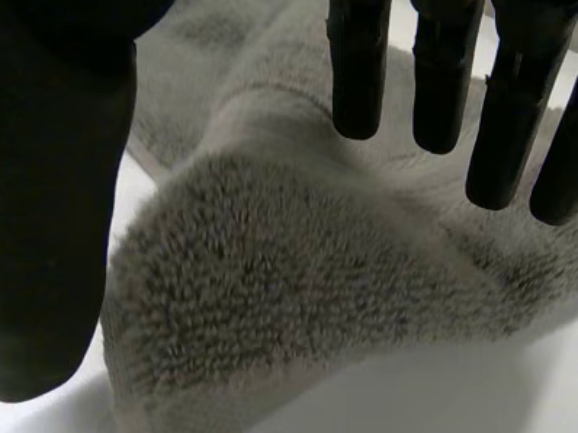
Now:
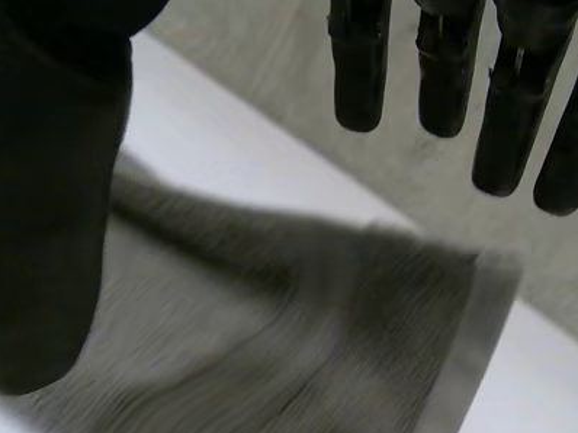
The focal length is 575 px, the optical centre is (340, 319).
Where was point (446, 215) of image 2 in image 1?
out of view
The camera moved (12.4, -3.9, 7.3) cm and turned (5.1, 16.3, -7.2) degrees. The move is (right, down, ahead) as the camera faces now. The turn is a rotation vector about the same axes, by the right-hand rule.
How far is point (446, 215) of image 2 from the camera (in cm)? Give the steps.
Same point in image 1: out of view, so can't triangulate
Estimated depth ≈ 64.4 cm
